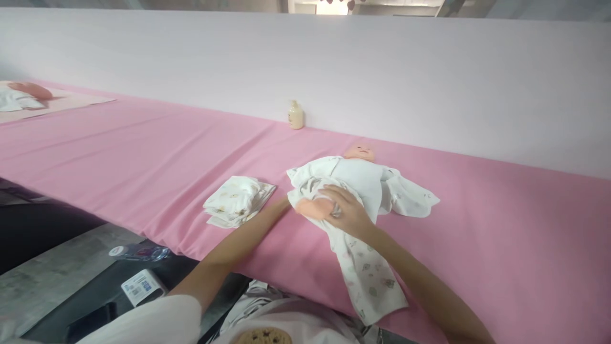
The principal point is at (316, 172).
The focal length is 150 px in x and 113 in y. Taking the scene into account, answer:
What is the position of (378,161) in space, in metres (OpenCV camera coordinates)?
(0.272, -0.066, 0.655)

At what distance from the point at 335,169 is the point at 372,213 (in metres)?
0.201

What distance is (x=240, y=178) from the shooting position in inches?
17.26

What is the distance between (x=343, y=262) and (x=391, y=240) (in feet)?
0.338

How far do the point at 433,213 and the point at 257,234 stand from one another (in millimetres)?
499

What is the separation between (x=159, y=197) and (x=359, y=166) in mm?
610

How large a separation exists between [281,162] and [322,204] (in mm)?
369

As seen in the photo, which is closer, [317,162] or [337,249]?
[337,249]

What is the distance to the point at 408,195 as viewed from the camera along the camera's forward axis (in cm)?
45.1

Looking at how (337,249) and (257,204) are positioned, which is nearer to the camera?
(337,249)

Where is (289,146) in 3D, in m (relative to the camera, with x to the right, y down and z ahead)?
(-0.121, -0.150, 0.645)

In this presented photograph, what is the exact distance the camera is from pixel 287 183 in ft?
1.630

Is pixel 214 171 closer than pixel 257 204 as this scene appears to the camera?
No

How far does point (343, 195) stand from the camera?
0.921ft

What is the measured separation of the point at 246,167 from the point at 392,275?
0.562 meters

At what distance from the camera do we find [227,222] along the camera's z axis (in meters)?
0.369

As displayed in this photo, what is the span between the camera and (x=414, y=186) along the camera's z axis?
1.512ft

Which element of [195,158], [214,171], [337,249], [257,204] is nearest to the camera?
[337,249]

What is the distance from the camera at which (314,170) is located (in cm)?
49.3

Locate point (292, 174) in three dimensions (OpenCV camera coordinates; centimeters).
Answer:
(-8.3, 0.8, 49.6)

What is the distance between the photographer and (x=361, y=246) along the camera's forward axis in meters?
0.313

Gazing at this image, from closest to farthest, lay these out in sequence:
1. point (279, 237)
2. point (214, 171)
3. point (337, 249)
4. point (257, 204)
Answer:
point (337, 249)
point (279, 237)
point (257, 204)
point (214, 171)

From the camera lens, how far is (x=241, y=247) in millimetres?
298
